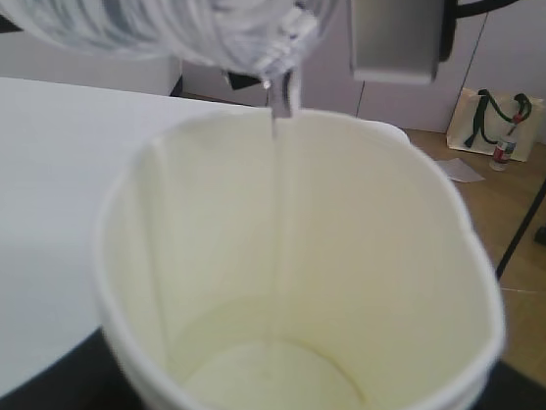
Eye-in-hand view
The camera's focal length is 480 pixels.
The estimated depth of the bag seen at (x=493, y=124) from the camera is 1.98 m.
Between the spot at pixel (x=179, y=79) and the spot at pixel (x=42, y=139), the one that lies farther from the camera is the spot at pixel (x=179, y=79).
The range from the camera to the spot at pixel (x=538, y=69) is 1.97 m.
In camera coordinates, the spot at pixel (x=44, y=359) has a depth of 0.23 m.
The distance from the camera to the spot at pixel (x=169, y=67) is 1.87 m.
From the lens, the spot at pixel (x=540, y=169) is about 1.96 m away.
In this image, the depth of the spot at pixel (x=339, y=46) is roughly 1.93 m.
